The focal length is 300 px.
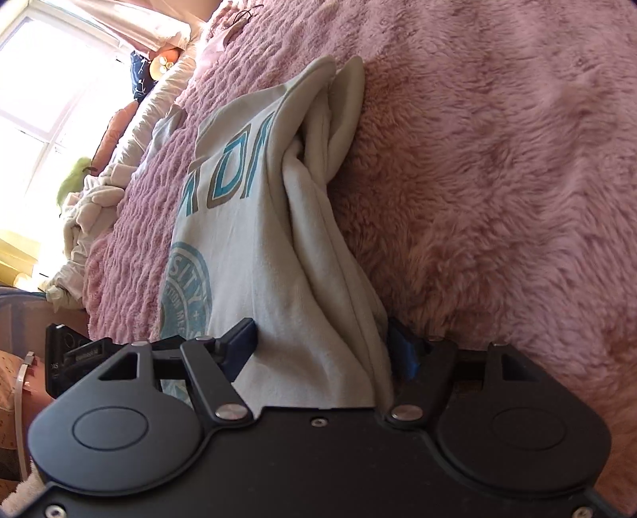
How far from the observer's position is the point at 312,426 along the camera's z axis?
0.054m

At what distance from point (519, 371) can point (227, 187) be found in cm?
24.6

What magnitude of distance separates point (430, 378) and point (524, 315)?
57 mm

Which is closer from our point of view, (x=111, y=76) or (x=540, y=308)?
(x=540, y=308)

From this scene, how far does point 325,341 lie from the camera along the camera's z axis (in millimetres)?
110

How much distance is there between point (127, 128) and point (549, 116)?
1733mm

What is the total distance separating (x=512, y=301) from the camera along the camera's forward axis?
0.099 metres

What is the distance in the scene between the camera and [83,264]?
2.825 ft

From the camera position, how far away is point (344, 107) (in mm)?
190

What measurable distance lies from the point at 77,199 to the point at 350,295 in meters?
1.420

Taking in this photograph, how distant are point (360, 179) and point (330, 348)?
0.337ft

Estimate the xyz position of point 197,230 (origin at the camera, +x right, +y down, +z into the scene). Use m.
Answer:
(-0.116, -0.025, 0.262)

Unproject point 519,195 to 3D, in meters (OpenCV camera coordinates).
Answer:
(0.081, -0.025, 0.099)

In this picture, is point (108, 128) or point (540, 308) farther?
point (108, 128)

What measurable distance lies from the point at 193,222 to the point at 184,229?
1.7 cm

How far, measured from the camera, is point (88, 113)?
1.324 metres

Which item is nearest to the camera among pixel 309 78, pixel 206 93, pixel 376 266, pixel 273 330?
pixel 273 330

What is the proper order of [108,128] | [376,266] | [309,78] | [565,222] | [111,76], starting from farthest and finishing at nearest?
[111,76] > [108,128] > [309,78] > [376,266] > [565,222]

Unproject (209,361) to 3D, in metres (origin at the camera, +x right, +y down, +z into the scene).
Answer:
(-0.032, 0.030, 0.078)

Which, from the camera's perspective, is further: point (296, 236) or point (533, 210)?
point (296, 236)

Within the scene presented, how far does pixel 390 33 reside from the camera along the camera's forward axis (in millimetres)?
200

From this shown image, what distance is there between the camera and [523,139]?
0.101 m

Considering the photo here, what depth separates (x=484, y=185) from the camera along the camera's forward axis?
11.4 centimetres
